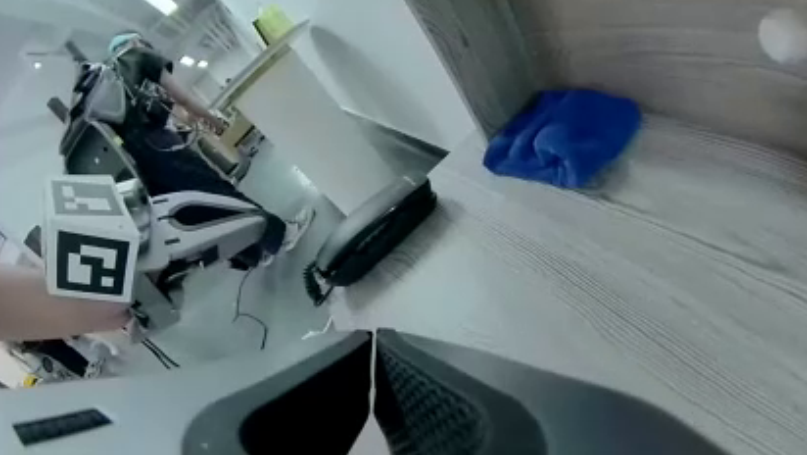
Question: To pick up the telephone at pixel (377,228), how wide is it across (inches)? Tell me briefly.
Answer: Edge to edge, the telephone at pixel (377,228) spans 2.8 in.

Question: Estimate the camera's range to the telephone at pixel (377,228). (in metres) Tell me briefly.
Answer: The camera sees the telephone at pixel (377,228) at a depth of 0.374 m.

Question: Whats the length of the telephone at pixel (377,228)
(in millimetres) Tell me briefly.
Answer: Tip to tip, the telephone at pixel (377,228) measures about 189 mm.

